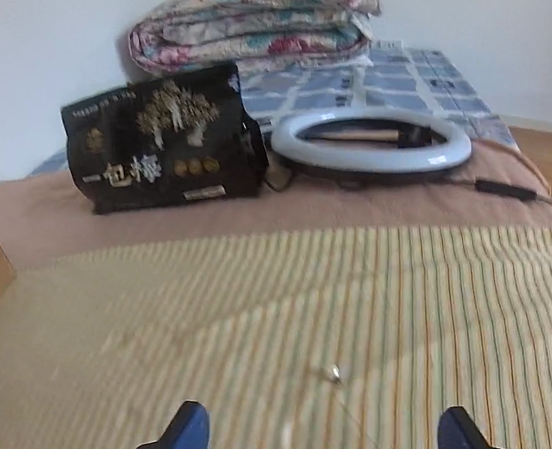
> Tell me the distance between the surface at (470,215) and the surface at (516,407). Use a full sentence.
The actual distance between the surface at (470,215) and the surface at (516,407) is close to 20.6 centimeters.
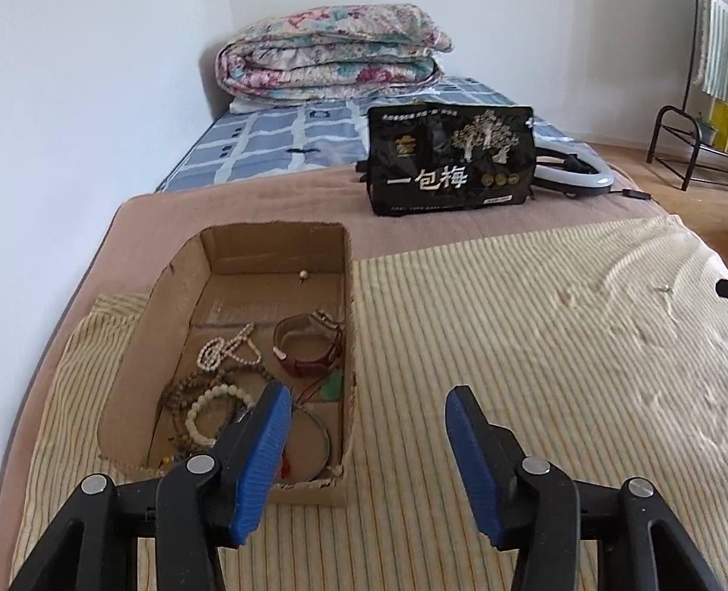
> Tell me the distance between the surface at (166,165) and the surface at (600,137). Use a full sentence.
The actual distance between the surface at (166,165) and the surface at (600,137) is close to 212.7 centimeters.
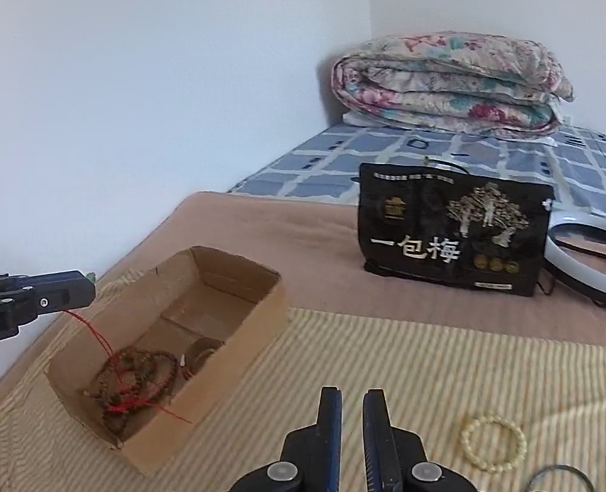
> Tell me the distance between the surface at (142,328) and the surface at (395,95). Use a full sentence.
The actual distance between the surface at (142,328) and the surface at (395,95) is close to 98.9 centimeters.
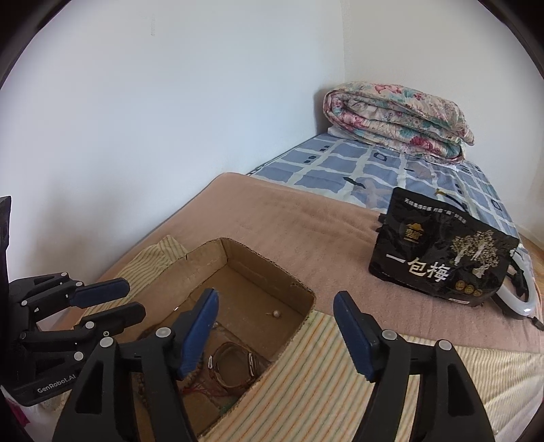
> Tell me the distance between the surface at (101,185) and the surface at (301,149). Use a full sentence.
The actual distance between the surface at (101,185) and the surface at (301,149) is close to 72.0 centimeters.
